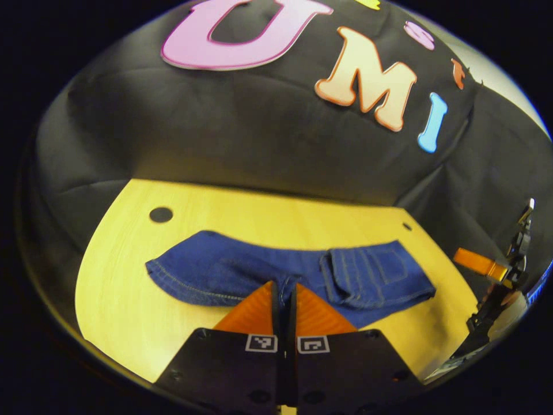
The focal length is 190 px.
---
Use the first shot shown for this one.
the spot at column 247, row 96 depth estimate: 29 cm
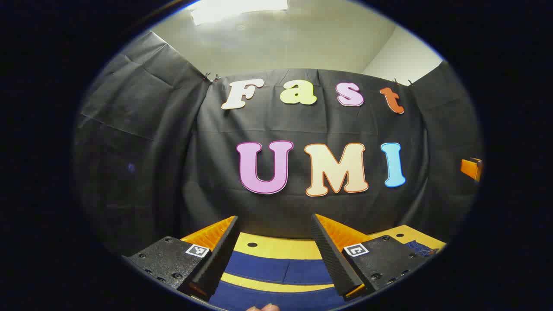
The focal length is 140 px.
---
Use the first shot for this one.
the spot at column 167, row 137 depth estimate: 32 cm
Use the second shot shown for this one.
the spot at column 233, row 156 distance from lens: 73 cm
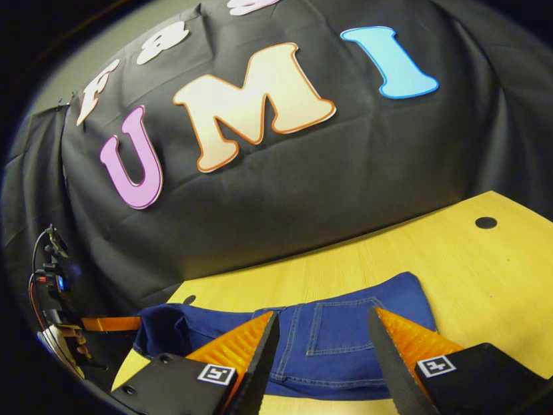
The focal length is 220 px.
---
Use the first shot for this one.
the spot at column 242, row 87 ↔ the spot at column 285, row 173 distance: 27 cm
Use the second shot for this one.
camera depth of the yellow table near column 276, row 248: 54 cm
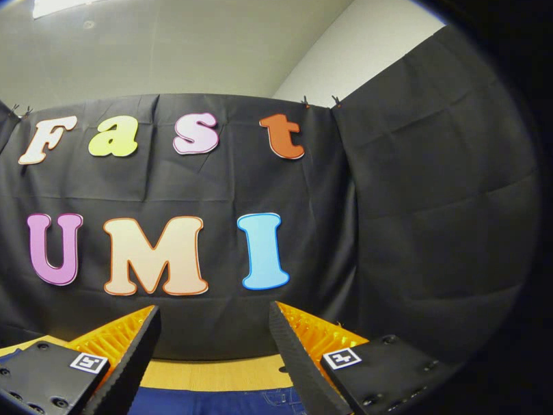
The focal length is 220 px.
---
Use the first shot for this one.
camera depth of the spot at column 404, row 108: 36 cm
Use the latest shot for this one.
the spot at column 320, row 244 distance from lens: 82 cm
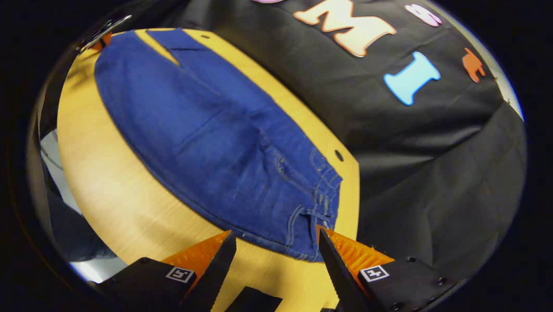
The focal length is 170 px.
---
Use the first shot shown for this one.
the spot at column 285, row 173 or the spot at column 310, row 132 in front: the spot at column 310, row 132
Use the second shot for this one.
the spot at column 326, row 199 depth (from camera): 63 cm
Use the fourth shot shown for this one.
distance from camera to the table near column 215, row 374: 51 cm
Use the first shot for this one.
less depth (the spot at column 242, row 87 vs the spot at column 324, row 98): the spot at column 242, row 87
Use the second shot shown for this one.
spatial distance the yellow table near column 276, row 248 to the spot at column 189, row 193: 63 cm
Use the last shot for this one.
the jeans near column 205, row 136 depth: 23 cm
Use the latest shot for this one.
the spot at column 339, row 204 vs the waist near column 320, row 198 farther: the spot at column 339, row 204
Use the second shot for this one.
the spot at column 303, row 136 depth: 70 cm
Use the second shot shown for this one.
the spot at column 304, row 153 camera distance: 68 cm
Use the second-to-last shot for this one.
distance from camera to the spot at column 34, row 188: 42 cm
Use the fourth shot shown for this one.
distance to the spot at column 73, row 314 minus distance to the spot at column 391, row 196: -38 cm
